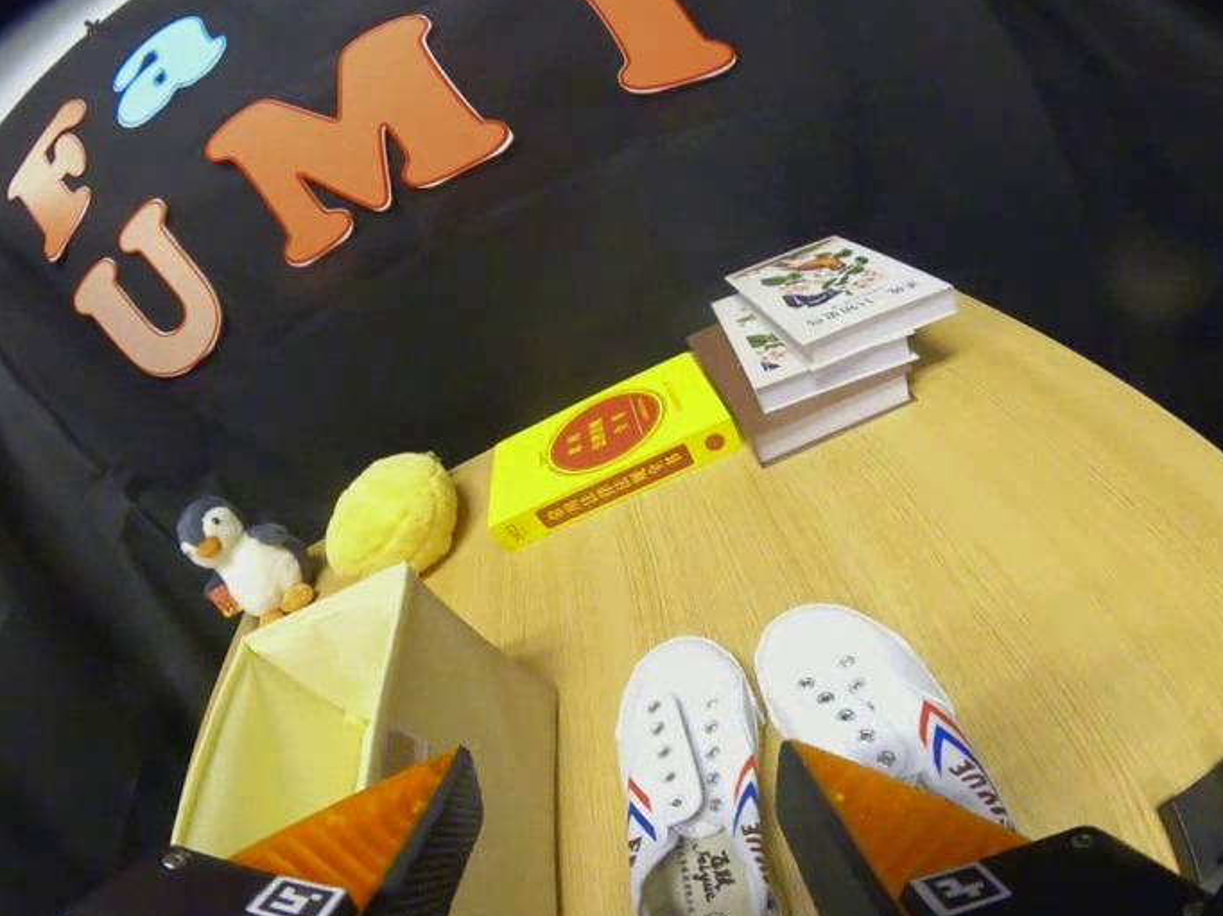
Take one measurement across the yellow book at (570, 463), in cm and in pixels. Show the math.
Physical span ≈ 26.0 cm
Opposite edges: (489, 499), (719, 398)
Apparent span = √((719 - 489)² + (499 - 398)²) = 251 px
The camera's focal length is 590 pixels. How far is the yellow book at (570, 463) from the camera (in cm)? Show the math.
Depth = focal length × physical span / apparent span = 590 × 26.0 / 251 = 61.1 cm
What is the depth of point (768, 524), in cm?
45.5
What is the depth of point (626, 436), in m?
0.574
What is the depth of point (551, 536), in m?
0.578
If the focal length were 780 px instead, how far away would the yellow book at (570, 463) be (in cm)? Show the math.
Depth = focal length × physical span / apparent span = 780 × 26.0 / 251 = 80.8 cm
